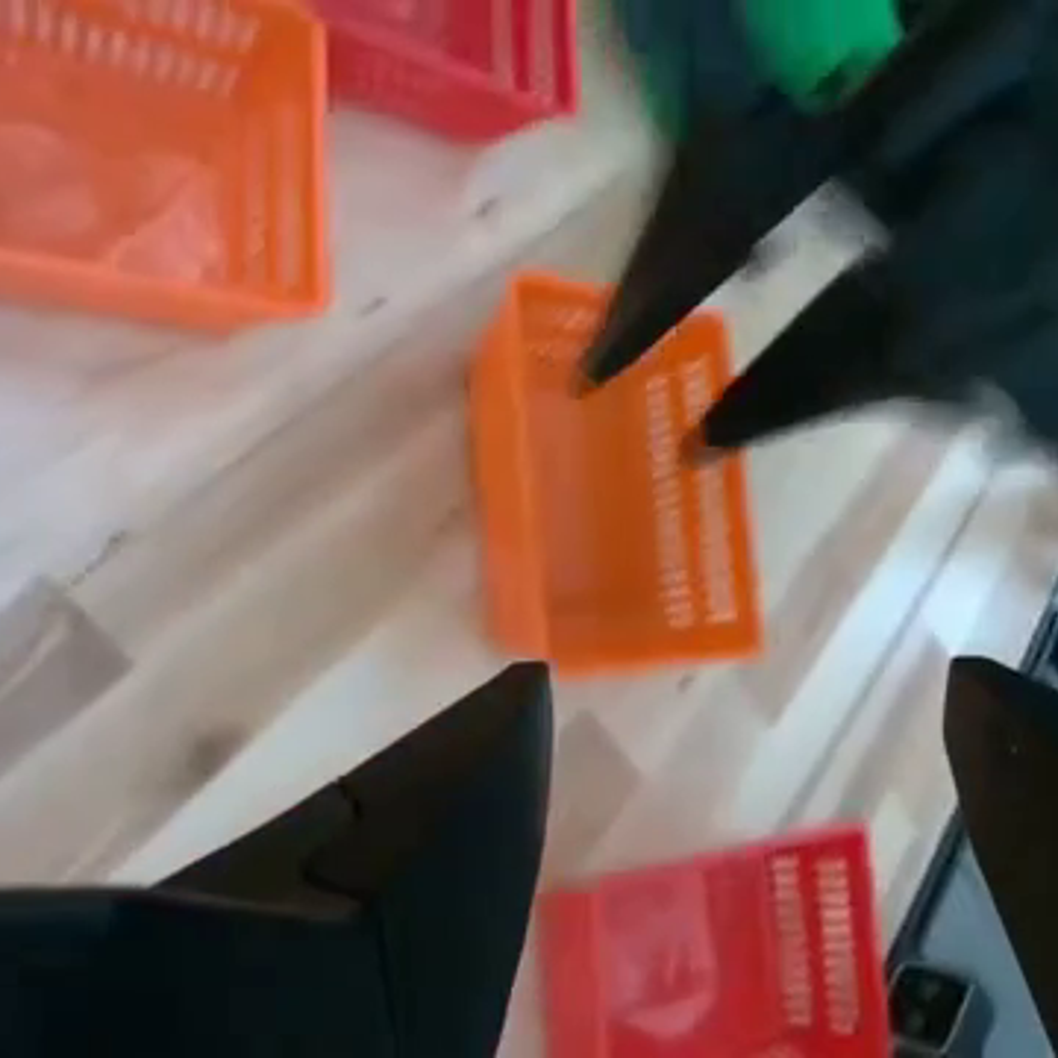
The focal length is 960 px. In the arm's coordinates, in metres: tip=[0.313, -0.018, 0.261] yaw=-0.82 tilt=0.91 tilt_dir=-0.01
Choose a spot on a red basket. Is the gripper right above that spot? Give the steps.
Red basket: pixel (706, 953)
Spot straight below the gripper: (145, 758)
Offset right in the image ≈ 0.243 m
Offset up in the image ≈ -0.082 m
Image right, in the arm's axes = (cos(yaw), sin(yaw)) = (cos(-0.82), sin(-0.82)) = (0.682, -0.731)
Image up, in the arm's axes = (-sin(yaw), cos(yaw)) = (0.731, 0.682)
Move = offset right · image right + offset up · image up = 0.243 · (0.682, -0.731) + (-0.082) · (0.731, 0.682) = (0.106, -0.234) m
Goal = tip + move = (0.313, -0.018) + (0.106, -0.234) = (0.419, -0.252) m
Distance to move = √(0.106² + (-0.234)²) = 0.257 m
Lined up (within 0.02 m)? 0.257 ≥ 0.02, so no
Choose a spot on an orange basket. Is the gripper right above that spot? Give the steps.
Orange basket: pixel (54, 151)
Spot straight below the gripper: (145, 758)
Offset right in the image ≈ -0.054 m
Offset up in the image ≈ 0.198 m
Image right, in the arm's axes = (cos(yaw), sin(yaw)) = (cos(-0.82), sin(-0.82)) = (0.682, -0.731)
Image up, in the arm's axes = (-sin(yaw), cos(yaw)) = (0.731, 0.682)
Move = offset right · image right + offset up · image up = -0.054 · (0.682, -0.731) + 0.198 · (0.731, 0.682) = (0.108, 0.175) m
Goal = tip + move = (0.313, -0.018) + (0.108, 0.175) = (0.421, 0.157) m
Distance to move = √(0.108² + 0.175²) = 0.206 m
Lined up (within 0.02 m)? 0.206 ≥ 0.02, so no
